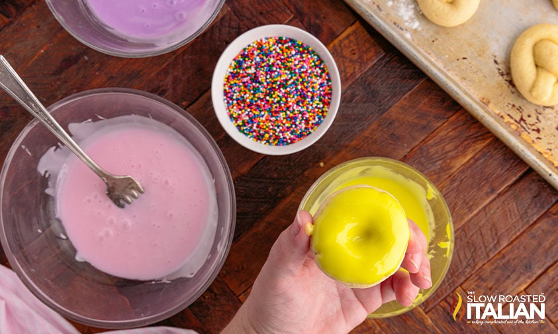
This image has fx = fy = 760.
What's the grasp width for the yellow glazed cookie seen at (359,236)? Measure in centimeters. 5.7
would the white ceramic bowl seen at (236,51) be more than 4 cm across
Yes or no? yes
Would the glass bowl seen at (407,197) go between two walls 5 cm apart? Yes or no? no
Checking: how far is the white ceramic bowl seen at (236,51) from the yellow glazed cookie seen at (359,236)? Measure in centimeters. 19.5
